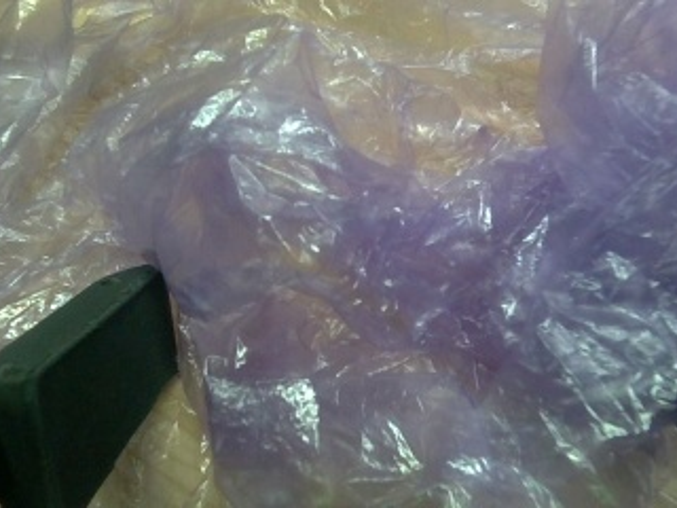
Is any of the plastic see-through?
Yes, light and colours show through the thin plastic.
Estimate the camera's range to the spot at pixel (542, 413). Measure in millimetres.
74 mm.
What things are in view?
Crumpled purple-tinted plastic film, a tan surface beneath it, and a dark block-like piece at the left edge, probably a gripper finger.
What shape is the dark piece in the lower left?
It is a flat-sided, rectangular block shape.
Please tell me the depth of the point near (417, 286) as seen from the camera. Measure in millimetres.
About 88 mm from the camera.
